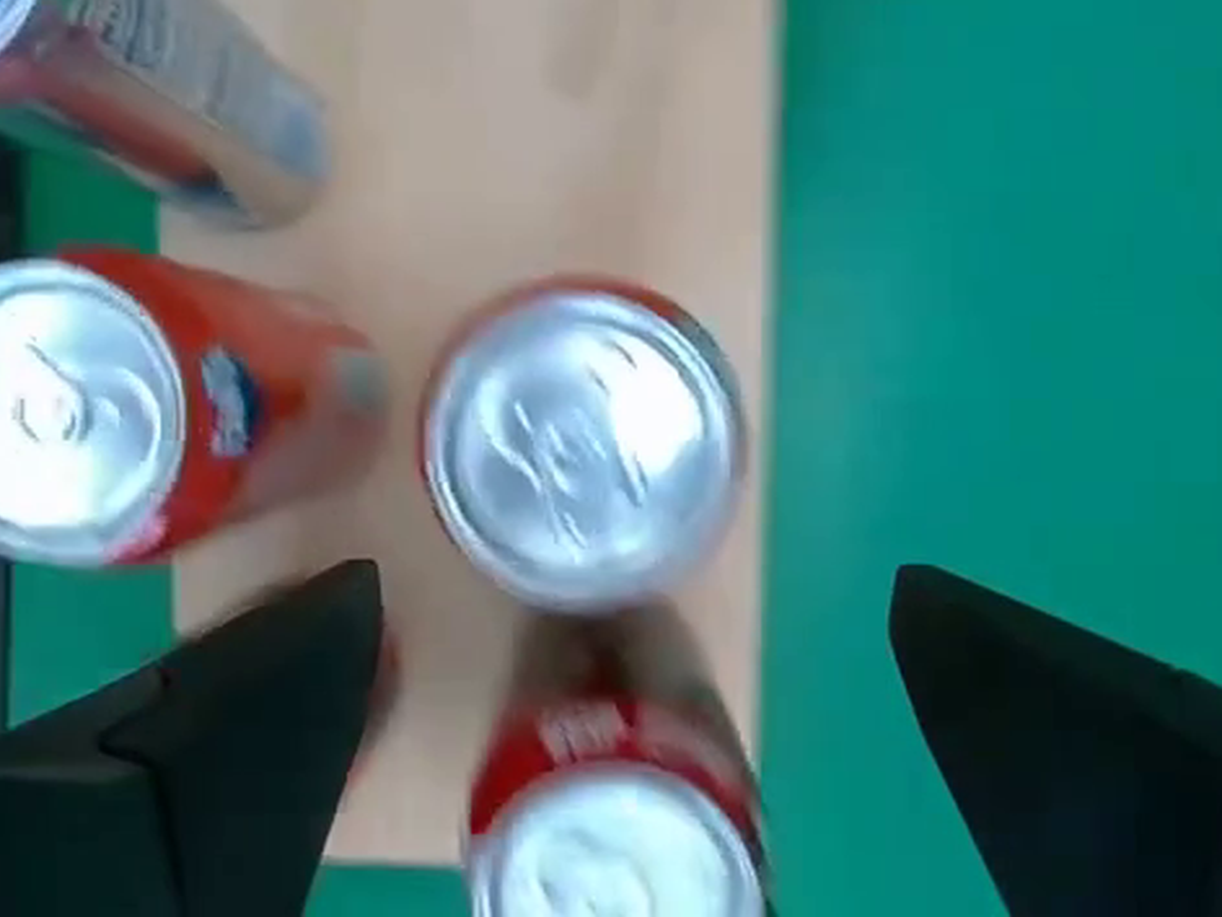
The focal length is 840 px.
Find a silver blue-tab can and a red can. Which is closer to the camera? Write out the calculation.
Silver blue-tab can: at (125, 71), depth ~ 17.9 cm
Red can: at (148, 397), depth ~ 14.4 cm
Depths: 14.4 < 17.9
Answer: red can
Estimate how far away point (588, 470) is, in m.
0.144
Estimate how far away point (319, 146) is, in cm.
26.0
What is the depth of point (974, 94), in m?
0.291
